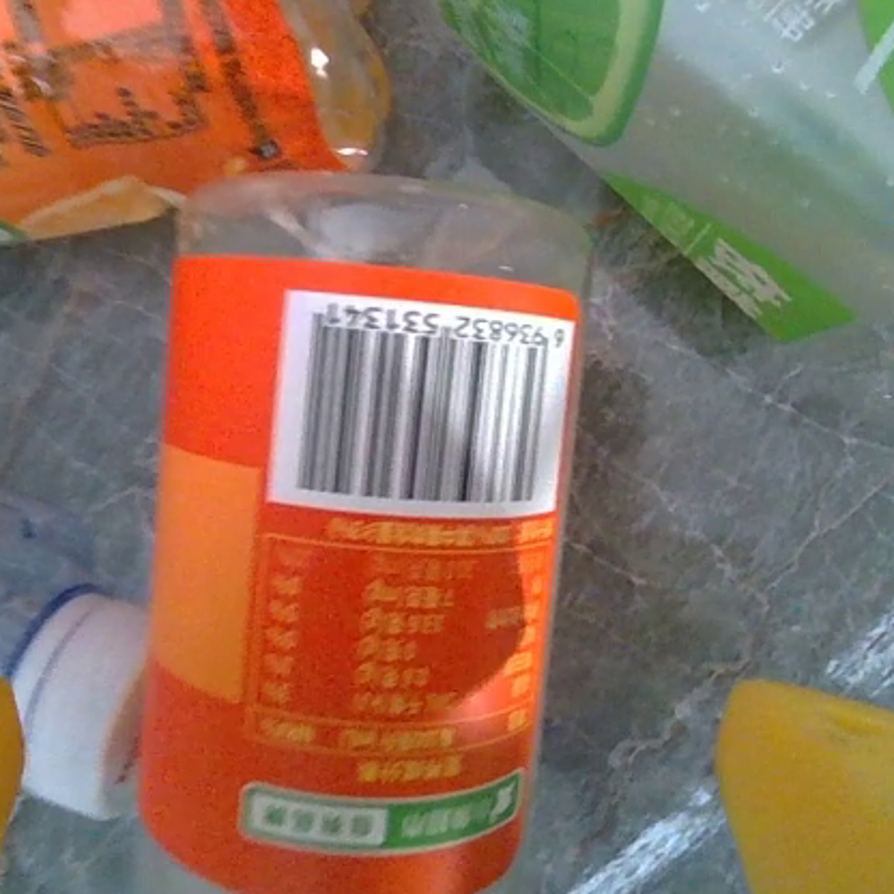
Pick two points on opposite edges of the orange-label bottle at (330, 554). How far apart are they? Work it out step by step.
Real size ≈ 5.1 cm
Edge pixels: (156, 541), (557, 571)
Apparent size = √((557 − 156)² + (571 − 541)²) = 402 px
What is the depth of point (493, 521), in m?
0.098
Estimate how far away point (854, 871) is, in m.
0.070
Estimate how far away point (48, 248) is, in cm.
17.0
